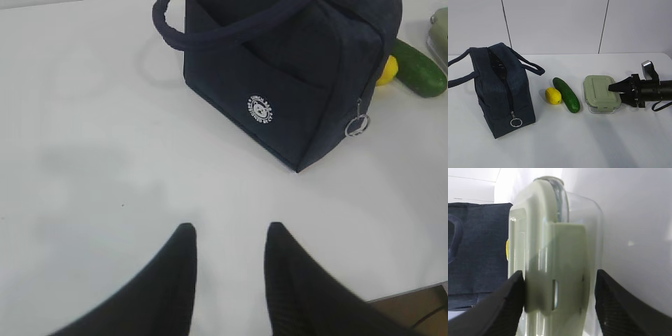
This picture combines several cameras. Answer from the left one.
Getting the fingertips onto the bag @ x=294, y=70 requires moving 5.9 centimeters right, 3.7 centimeters up and 21.7 centimeters forward.
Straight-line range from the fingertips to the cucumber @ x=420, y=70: 44.6 centimeters.
